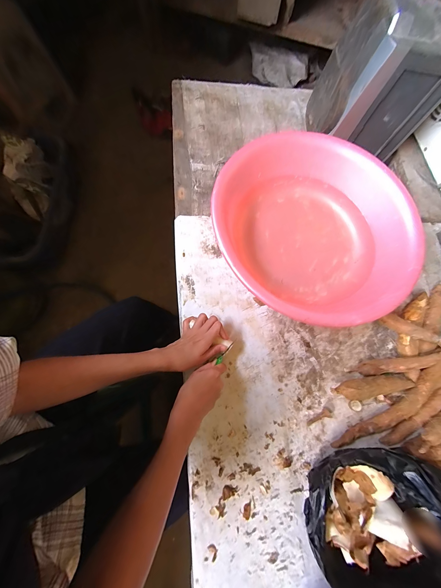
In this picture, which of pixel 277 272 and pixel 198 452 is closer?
pixel 198 452

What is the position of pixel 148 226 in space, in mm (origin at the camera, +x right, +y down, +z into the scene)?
(-423, -395, 1344)

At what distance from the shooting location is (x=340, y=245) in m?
0.537

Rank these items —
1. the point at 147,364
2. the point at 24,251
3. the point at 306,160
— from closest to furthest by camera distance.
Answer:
the point at 147,364 → the point at 306,160 → the point at 24,251

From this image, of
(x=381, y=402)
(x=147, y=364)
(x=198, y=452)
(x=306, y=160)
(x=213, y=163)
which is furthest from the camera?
(x=213, y=163)

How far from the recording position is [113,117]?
1304mm

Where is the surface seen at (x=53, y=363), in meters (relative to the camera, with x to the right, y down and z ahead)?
(-0.224, 0.093, 0.307)

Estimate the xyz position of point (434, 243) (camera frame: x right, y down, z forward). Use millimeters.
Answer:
(535, -125, 570)

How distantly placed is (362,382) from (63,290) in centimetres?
113.9

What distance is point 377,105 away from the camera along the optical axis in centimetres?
49.6

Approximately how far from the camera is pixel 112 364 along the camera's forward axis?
341 mm

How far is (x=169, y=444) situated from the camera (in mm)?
309

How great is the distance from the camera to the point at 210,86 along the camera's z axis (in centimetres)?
67.3

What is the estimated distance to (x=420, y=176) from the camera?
608 millimetres

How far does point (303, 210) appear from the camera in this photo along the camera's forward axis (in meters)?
0.560

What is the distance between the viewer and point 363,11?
1.486 feet

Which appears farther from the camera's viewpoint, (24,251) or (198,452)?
(24,251)

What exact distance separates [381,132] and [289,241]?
1.152 feet

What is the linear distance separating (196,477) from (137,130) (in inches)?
66.71

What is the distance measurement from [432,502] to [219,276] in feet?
1.733

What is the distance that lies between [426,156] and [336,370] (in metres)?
0.631

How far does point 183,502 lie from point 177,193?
0.662 m

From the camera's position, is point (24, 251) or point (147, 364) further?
point (24, 251)
